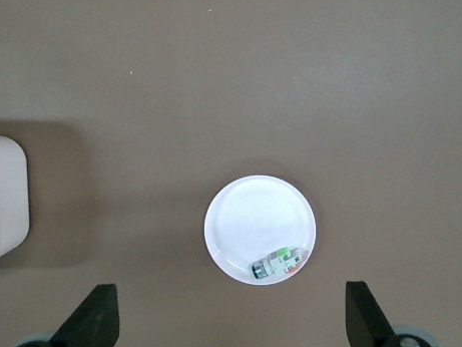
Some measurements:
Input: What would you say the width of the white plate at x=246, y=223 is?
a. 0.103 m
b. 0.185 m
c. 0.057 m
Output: b. 0.185 m
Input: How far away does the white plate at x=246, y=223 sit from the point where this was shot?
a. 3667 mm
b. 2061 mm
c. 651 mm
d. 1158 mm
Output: c. 651 mm
